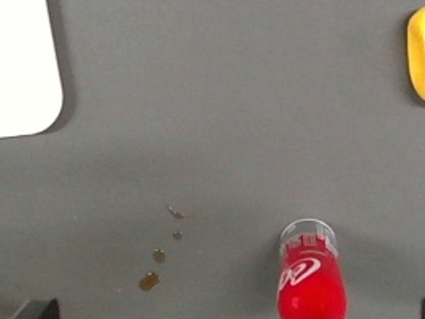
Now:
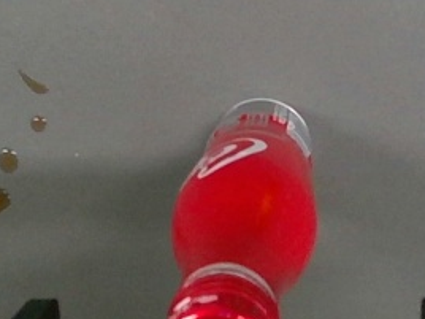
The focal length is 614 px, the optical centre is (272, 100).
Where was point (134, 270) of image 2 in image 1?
[233, 316]
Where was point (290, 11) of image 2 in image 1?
[322, 170]
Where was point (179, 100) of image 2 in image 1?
[260, 220]
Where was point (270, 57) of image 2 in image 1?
[311, 195]
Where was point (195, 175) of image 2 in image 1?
[289, 282]
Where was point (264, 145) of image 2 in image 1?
[319, 263]
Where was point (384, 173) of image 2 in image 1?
[377, 257]
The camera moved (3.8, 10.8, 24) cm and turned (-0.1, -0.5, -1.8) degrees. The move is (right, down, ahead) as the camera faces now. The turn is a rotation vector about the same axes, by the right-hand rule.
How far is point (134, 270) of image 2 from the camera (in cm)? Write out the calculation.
Same point in image 1: (233, 316)
Lens distortion: small
With the camera's turn undone = (233, 316) rotated by (0.1, 0.5, 1.8) degrees = (232, 313)
Parallax in x = 232 - 134 = 98 px
Pixels from centre = 232 - 272 = -40 px
Depth = (focal length × move right - pixels from centre × move ahead) / parallax = (614 × 3.8 - (-40) × 24) / 98 = (2333.2 - (-960)) / 98 = 3293.2 / 98 = 33.6 cm
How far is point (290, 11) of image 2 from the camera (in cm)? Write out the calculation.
Same point in image 1: (322, 170)
Lens distortion: small
With the camera's turn undone = (322, 170) rotated by (0.1, 0.5, 1.8) degrees = (325, 171)
Parallax in y = 171 - 11 = 160 px
Pixels from centre = 171 - 100 = 71 px
Depth = (focal length × move down - pixels from centre × move ahead) / parallax = (614 × 10.8 - 71 × 24) / 160 = (6631.2 - 1704) / 160 = 4927.2 / 160 = 30.8 cm
